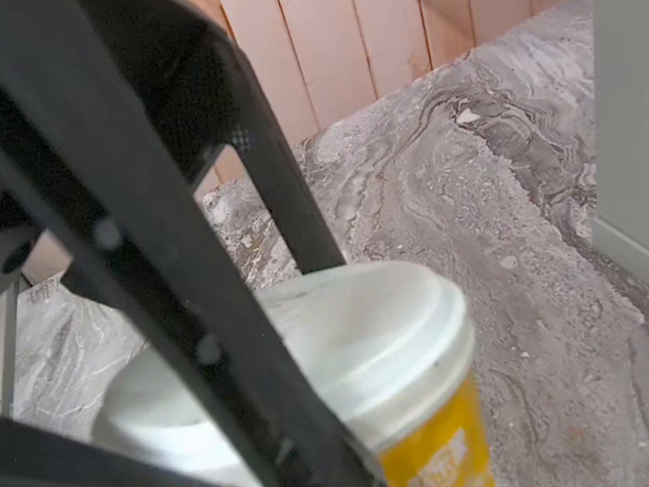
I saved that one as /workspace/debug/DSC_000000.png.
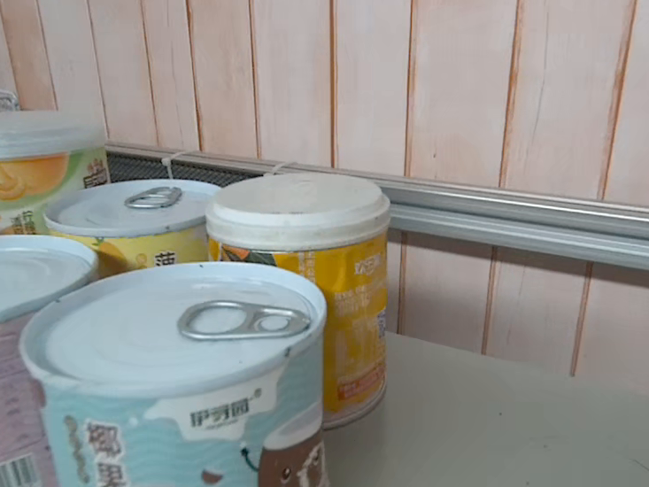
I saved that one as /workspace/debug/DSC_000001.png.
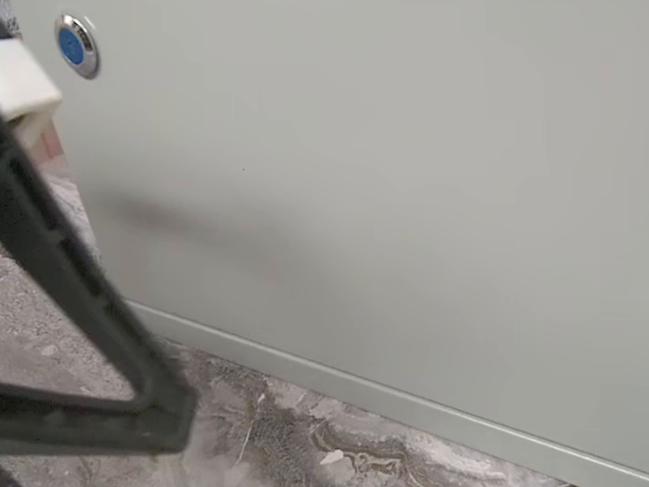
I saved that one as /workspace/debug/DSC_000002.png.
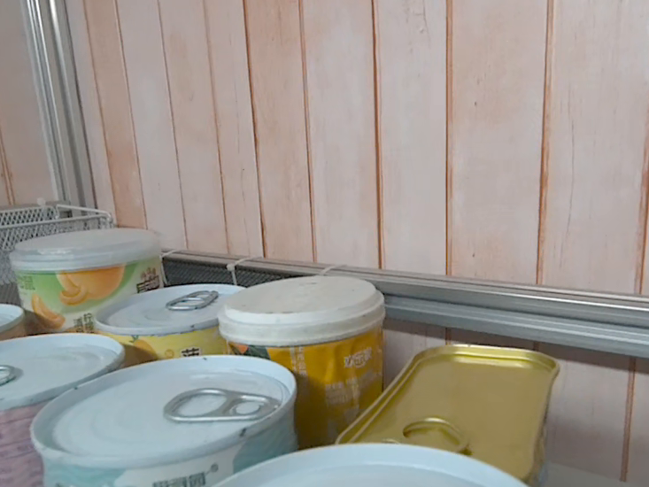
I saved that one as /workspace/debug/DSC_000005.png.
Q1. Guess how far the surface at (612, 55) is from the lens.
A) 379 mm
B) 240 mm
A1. A)

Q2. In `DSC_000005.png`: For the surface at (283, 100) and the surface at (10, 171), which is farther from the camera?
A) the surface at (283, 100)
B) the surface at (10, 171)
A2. B)

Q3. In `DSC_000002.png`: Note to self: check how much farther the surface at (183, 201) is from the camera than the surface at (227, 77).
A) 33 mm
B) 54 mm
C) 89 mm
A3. B)

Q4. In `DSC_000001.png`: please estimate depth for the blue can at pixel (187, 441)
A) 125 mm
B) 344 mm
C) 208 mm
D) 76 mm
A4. A)

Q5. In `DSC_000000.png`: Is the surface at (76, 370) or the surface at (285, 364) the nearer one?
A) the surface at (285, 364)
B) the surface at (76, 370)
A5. A)

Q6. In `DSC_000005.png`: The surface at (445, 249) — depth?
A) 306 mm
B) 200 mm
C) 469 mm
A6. C)

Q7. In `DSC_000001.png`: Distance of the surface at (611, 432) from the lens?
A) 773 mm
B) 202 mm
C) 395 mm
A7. B)

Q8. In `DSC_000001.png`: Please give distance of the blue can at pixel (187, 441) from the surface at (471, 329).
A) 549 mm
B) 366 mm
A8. B)

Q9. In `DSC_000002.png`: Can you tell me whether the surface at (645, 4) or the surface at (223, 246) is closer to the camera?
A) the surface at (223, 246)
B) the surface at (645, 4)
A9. B)

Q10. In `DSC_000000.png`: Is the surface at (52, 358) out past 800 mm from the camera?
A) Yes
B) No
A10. B)

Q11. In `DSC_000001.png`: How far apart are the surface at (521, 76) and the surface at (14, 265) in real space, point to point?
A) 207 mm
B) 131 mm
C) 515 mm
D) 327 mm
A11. D)

